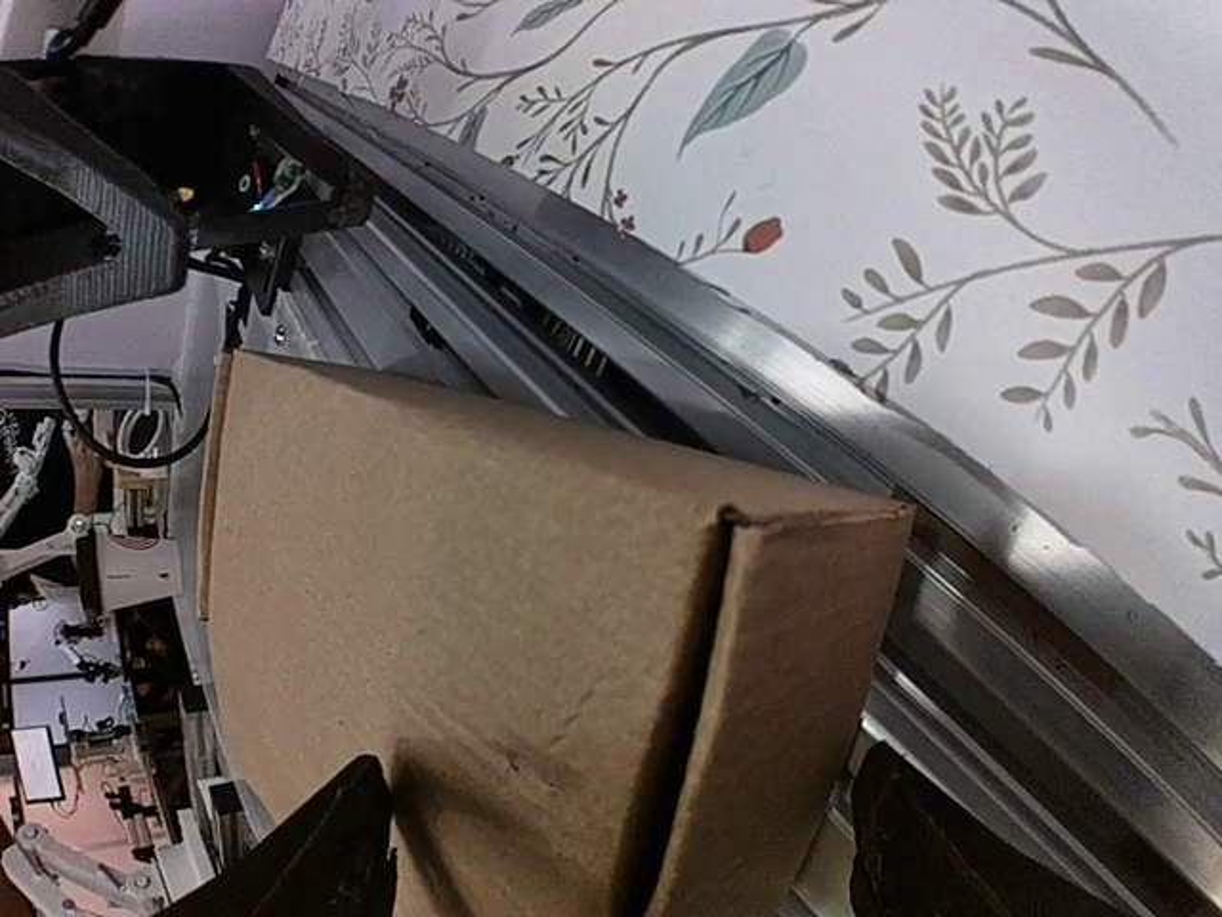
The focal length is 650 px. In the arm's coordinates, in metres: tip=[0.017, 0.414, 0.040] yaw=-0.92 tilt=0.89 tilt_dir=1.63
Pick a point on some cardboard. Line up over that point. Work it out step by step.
Cardboard: pixel (596, 640)
Spot straight below the gripper: (621, 790)
Error right in the picture ≈ 0.018 m (measured parallel to the ground, though from here the point appears left of the landing spot)
Error up in the picture ≈ 0.033 m
Picture right, in the arm's axes = (cos(yaw), sin(yaw)) = (cos(-0.92), sin(-0.92)) = (0.606, -0.796)
Picture up, in the arm's axes = (-sin(yaw), cos(yaw)) = (0.796, 0.606)
Move = error right × picture right + error up × picture up = 0.018 × (0.606, -0.796) + 0.033 × (0.796, 0.606) = (0.037, 0.006) m
Goal = tip + move = (0.017, 0.414) + (0.037, 0.006) = (0.054, 0.420) m
Length of the move = √(0.037² + 0.006²) = 0.037 m
Already lined up (within 0.02 m)? 0.037 ≥ 0.02, so no
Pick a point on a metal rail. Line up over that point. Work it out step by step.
Metal rail: pixel (1089, 759)
Spot straight below the gripper: (621, 790)
Error right in the picture ≈ 0.064 m
Error up in the picture ≈ 0.004 m
Picture right, in the arm's axes = (cos(yaw), sin(yaw)) = (cos(-0.92), sin(-0.92)) = (0.606, -0.796)
Picture up, in the arm's axes = (-sin(yaw), cos(yaw)) = (0.796, 0.606)
Move = error right × picture right + error up × picture up = 0.064 × (0.606, -0.796) + 0.004 × (0.796, 0.606) = (0.042, -0.049) m
Goal = tip + move = (0.017, 0.414) + (0.042, -0.049) = (0.059, 0.365) m
Length of the move = √(0.042² + (-0.049)²) = 0.065 m
Already lined up (within 0.02 m)? 0.065 ≥ 0.02, so no
